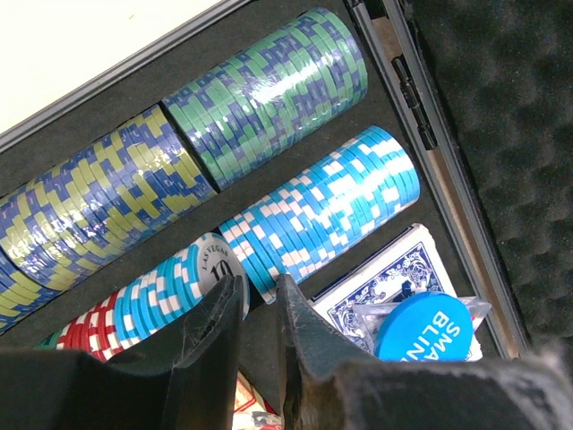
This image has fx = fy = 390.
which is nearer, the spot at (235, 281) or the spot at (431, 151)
spot at (235, 281)
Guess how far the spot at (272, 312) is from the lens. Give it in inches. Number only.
6.7
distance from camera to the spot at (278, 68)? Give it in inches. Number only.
5.2
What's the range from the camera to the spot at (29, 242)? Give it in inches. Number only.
4.7
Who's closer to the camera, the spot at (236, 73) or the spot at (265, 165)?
spot at (236, 73)
